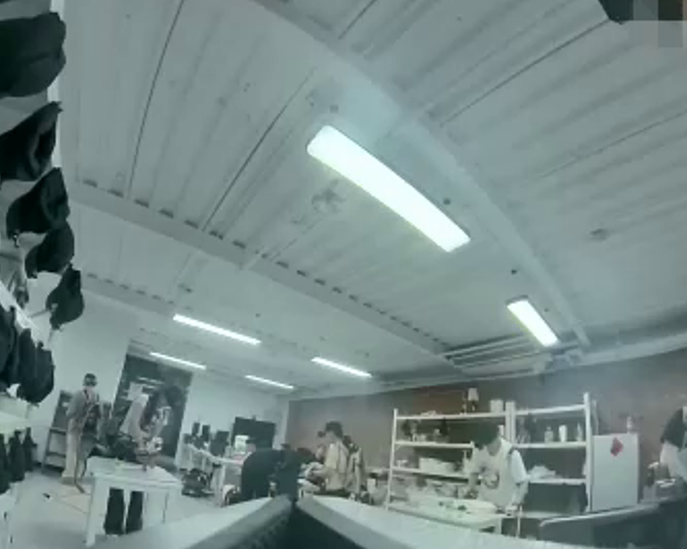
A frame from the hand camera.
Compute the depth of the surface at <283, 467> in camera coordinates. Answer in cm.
192 centimetres.

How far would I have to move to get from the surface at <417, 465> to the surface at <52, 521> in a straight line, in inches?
183 inches.

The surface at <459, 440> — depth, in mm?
4023 millimetres.

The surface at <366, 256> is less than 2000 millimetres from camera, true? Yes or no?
No.

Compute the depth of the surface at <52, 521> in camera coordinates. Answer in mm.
1403 millimetres.

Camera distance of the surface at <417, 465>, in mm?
4119 millimetres.

